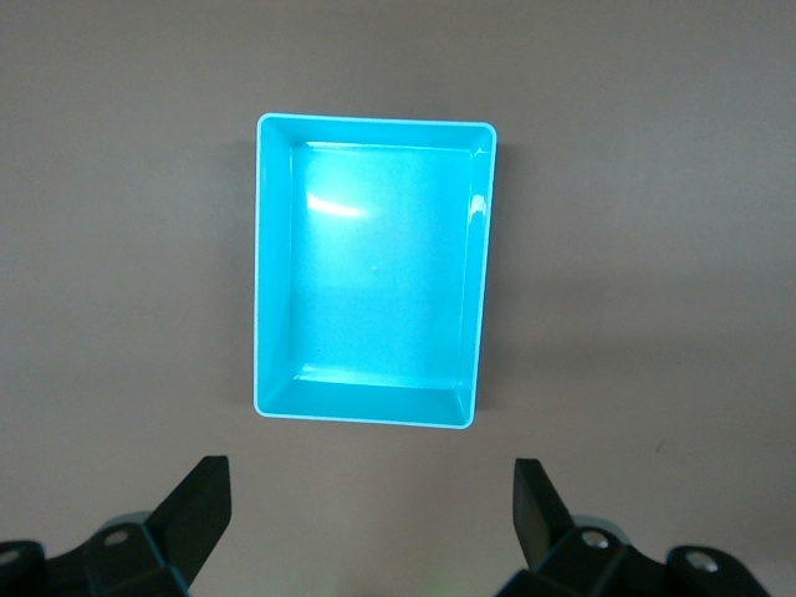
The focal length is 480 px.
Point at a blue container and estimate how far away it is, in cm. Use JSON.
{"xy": [379, 285], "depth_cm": 60.5}
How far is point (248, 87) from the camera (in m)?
0.57
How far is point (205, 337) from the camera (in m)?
0.62
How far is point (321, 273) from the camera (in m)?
0.60
